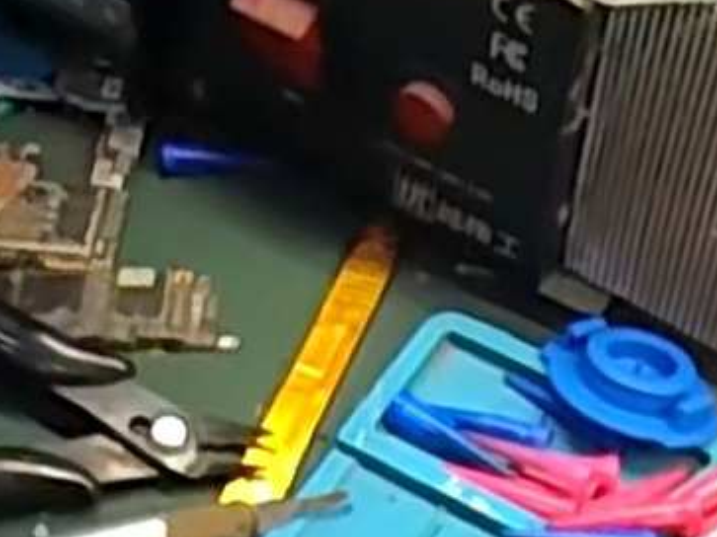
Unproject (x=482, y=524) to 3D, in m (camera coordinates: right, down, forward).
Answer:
(0.023, 0.048, 0.283)

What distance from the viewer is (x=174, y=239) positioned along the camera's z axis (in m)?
0.335

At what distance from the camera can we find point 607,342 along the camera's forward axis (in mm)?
300

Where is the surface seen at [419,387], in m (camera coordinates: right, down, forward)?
(0.012, 0.024, 0.304)

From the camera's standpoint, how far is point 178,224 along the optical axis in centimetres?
33.9

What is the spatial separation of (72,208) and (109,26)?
41 mm

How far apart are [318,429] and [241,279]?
4.3 centimetres

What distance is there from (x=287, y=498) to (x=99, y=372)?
1.83 inches

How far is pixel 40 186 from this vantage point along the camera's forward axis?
0.340 m

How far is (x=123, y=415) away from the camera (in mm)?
298

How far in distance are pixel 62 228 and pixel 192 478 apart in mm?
71

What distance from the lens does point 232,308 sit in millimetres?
323

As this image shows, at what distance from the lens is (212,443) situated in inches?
11.71

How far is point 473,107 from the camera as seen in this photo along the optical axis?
28.9cm

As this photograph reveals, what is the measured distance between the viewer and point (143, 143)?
351mm

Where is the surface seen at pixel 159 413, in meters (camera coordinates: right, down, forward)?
(-0.038, 0.028, 0.298)
